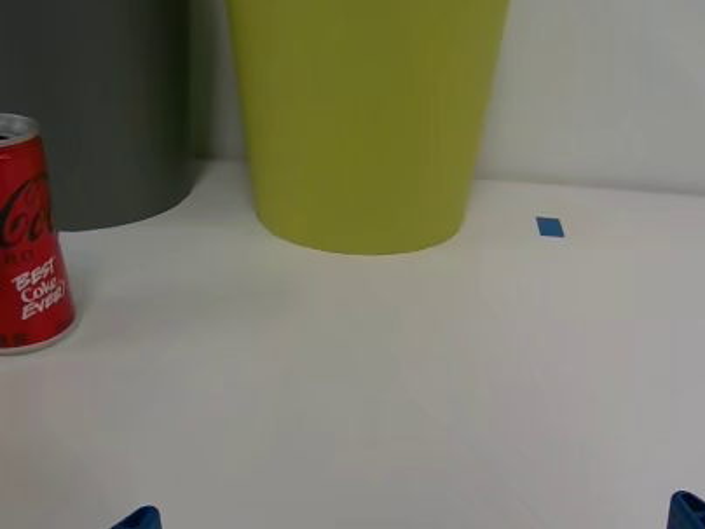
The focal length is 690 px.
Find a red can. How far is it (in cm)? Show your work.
Pixel: (35, 302)
Opposite edges: (37, 126), (37, 348)
Size in the image = 348 - 126 = 222 px
Physical size: about 10.5 cm
Distance = focal length * physical size / size in the image = 690 * 10.5 / 222 = 32.6 cm
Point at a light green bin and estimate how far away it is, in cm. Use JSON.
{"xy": [367, 27], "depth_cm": 37.5}
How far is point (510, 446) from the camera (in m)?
0.305
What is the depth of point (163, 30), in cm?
43.7
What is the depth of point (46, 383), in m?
0.315
